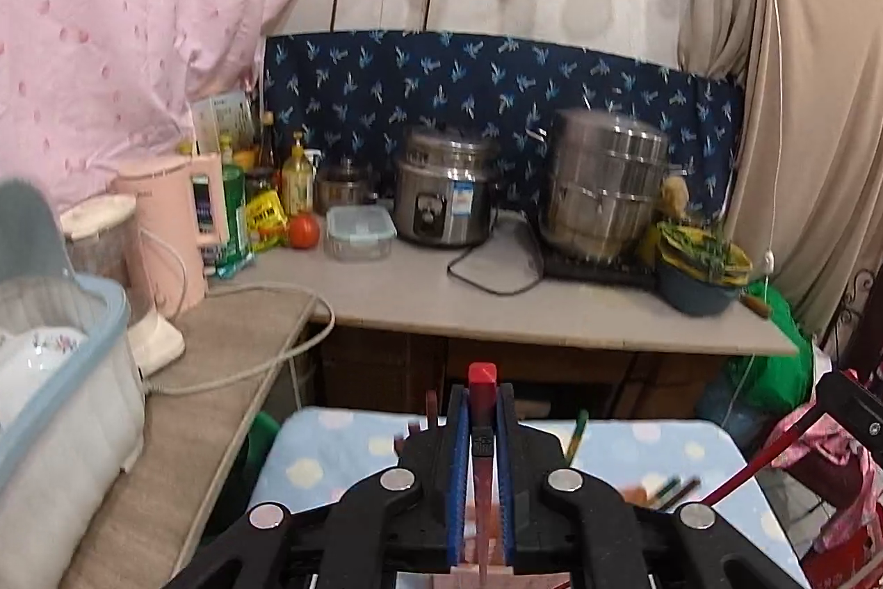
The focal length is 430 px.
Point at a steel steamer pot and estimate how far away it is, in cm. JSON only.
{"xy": [605, 181], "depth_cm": 85.0}
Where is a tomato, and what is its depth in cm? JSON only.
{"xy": [303, 230], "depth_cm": 89.7}
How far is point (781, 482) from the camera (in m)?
1.21
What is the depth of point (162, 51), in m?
0.57
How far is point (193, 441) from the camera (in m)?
0.39
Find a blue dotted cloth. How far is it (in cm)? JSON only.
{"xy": [313, 460], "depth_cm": 48.0}
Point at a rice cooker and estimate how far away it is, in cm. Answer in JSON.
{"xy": [446, 195], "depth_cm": 92.8}
